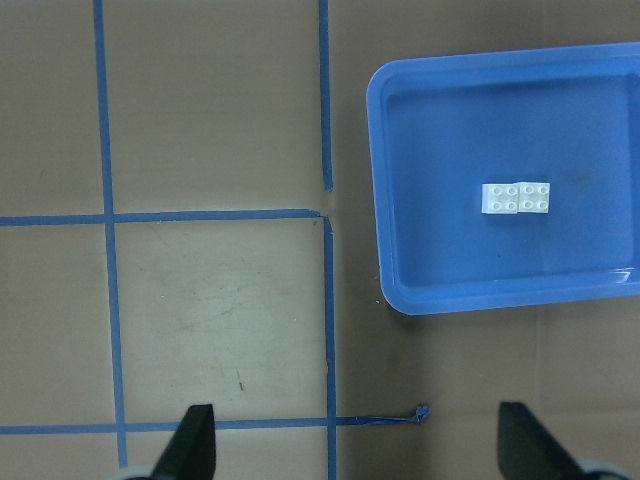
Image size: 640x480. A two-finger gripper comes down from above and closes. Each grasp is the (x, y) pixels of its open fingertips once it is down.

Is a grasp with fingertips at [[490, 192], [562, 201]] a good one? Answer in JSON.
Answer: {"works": false, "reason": "finger_hits_object"}

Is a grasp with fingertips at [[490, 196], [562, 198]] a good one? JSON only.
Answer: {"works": false, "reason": "finger_hits_object"}

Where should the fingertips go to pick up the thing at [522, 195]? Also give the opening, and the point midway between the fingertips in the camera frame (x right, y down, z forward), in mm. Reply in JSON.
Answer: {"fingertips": [[511, 173], [511, 221]], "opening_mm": 53, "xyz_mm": [208, -49, 510]}

